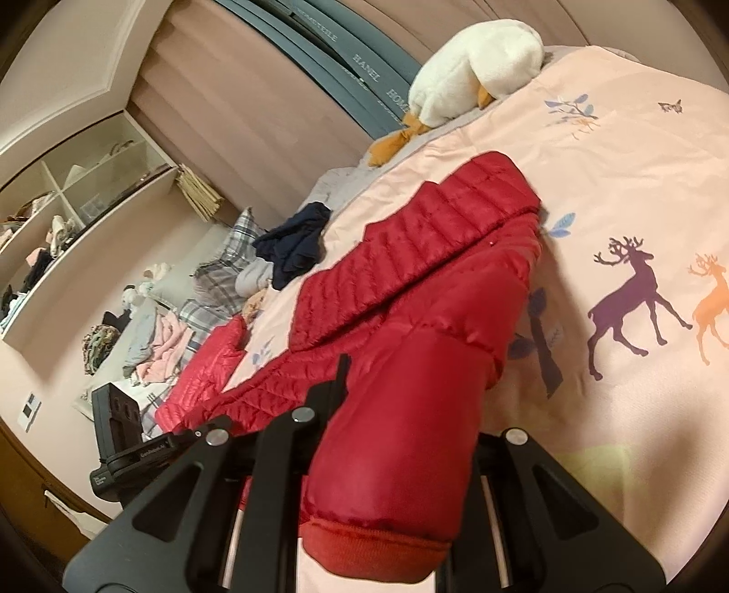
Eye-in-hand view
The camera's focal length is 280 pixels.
1. Am I right that the spot at pixel <474, 136> is closer to the camera than the spot at pixel <417, 98>, or not? Yes or no?
yes
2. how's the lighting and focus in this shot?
warm indoor light, mostly clear, a bit soft
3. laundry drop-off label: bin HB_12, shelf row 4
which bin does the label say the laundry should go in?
it should go in bin HB_12.
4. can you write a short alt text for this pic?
a gripper in front of a puffy quilted garment on a bed in a lived-in bedroom.
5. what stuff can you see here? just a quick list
red puffer jacket, deer-print bedding, white plush toy, folded clothes, shelves, black gripper
